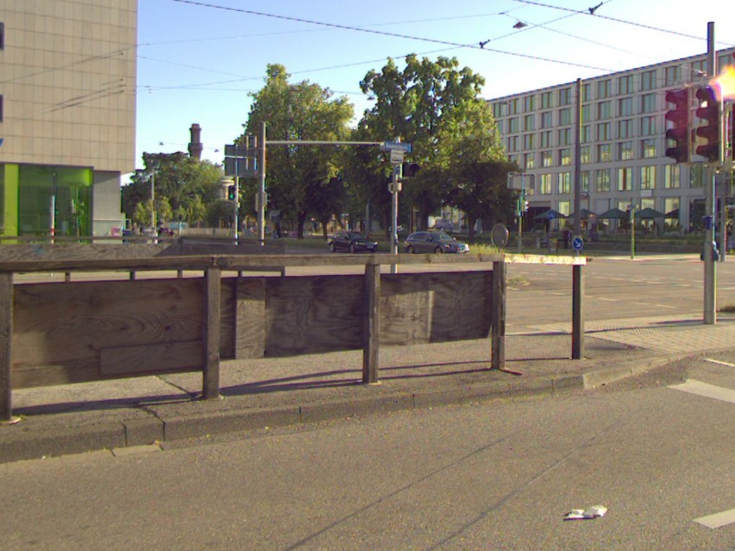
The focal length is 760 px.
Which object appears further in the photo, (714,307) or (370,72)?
(370,72)

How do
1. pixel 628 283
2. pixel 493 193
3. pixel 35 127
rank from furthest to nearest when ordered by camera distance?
pixel 493 193
pixel 35 127
pixel 628 283

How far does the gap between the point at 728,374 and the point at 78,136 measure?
35.6 metres

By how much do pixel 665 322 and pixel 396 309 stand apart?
573cm

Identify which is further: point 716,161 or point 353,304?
point 716,161

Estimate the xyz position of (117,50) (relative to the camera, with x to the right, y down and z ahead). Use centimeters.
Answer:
(-1279, -1108, 3803)

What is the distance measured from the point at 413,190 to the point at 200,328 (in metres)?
62.4

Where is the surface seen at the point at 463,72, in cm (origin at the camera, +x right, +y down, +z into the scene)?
(863, -1771, 6755)

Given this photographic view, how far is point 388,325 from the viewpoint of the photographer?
6.73 metres

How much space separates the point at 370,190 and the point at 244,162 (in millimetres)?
37431

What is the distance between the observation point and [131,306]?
18.1 feet

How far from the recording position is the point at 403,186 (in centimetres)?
6631

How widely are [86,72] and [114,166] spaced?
471cm

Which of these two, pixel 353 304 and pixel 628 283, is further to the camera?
pixel 628 283

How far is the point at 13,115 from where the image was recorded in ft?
118

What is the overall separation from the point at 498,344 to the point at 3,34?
3482cm

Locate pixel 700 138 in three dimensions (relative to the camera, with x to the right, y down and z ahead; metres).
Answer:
(5.20, -2.06, 11.73)

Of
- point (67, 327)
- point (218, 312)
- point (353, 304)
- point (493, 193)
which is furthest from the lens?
point (493, 193)

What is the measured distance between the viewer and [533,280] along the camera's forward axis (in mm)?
19550

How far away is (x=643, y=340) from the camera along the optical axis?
373 inches

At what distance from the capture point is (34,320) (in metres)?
5.22

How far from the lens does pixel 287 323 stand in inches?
244

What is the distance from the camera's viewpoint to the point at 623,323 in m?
10.6
